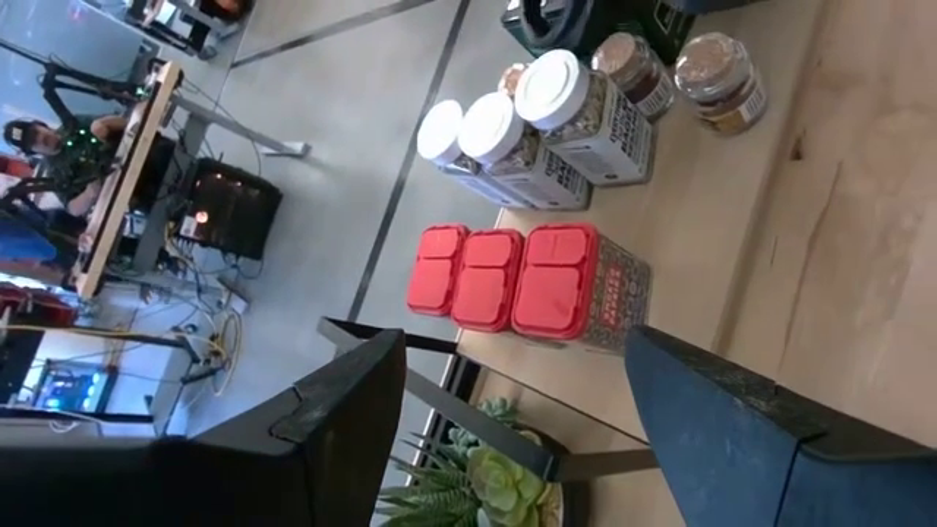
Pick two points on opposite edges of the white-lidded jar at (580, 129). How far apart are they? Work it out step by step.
Actual span ≈ 5.3 cm
Edge pixels: (556, 152), (621, 92)
Span in the image = √((621 - 556)² + (152 - 92)²) = 88 px
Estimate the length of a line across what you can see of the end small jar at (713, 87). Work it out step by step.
Actual span ≈ 3.8 cm
Edge pixels: (690, 99), (754, 67)
Span in the image = √((754 - 690)² + (99 - 67)²) = 72 px
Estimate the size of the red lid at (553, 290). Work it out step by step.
Actual span ≈ 6.4 cm
Edge pixels: (546, 337), (565, 224)
Span in the image = √((565 - 546)² + (337 - 224)²) = 115 px
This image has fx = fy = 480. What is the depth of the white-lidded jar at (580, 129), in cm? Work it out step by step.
Depth = focal length × actual span / span in the image = 480 × 5.3 / 88 = 28.9 cm
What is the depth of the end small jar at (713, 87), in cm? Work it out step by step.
Depth = focal length × actual span / span in the image = 480 × 3.8 / 72 = 25.3 cm
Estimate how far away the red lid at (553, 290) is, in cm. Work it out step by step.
Depth = focal length × actual span / span in the image = 480 × 6.4 / 115 = 26.7 cm
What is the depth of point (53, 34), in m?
3.83
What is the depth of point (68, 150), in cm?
255.8
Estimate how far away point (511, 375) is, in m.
0.37
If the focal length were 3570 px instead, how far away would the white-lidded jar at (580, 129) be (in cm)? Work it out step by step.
Depth = focal length × actual span / span in the image = 3570 × 5.3 / 88 = 215.0 cm
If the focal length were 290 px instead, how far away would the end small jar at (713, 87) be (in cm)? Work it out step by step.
Depth = focal length × actual span / span in the image = 290 × 3.8 / 72 = 15.3 cm
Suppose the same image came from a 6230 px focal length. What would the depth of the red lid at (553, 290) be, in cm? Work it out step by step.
Depth = focal length × actual span / span in the image = 6230 × 6.4 / 115 = 346.7 cm
